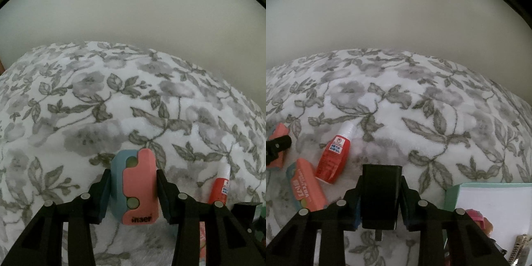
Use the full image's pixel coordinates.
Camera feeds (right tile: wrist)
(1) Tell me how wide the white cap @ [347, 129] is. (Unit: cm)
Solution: I'd put it at 1.8 centimetres.
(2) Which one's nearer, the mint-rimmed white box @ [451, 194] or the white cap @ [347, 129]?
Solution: The mint-rimmed white box is closer.
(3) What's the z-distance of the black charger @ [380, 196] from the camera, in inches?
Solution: About 3.5 inches from the camera.
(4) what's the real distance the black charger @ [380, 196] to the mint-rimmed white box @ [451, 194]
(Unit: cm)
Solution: 6.8 centimetres or so.
